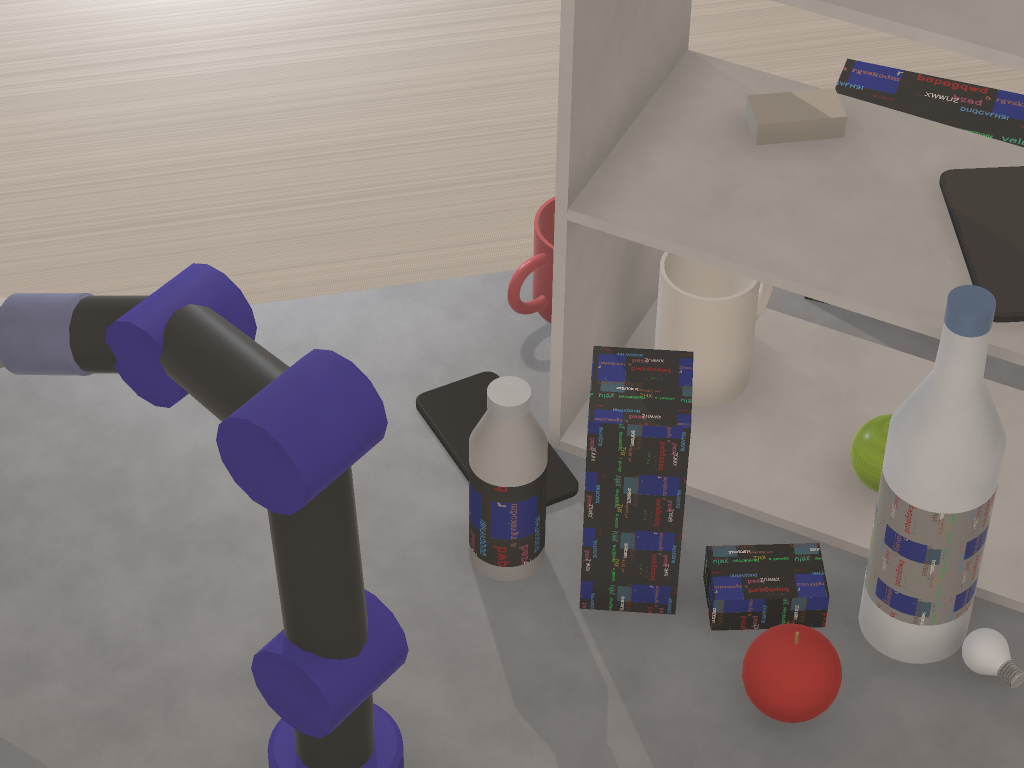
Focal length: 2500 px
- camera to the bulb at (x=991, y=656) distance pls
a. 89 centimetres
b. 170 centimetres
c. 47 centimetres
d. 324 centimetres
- b
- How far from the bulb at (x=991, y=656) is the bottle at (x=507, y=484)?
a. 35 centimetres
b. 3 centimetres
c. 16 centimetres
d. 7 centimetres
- a
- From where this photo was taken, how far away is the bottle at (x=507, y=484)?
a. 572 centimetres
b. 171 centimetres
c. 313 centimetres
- b
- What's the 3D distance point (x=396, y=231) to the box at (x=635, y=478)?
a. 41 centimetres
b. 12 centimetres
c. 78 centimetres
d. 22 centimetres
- c
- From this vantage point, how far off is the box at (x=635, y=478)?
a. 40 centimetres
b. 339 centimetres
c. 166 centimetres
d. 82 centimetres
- c
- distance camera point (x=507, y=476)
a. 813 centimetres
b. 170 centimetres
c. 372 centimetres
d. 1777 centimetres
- b
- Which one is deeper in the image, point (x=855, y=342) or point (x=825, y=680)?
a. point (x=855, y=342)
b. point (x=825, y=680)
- a
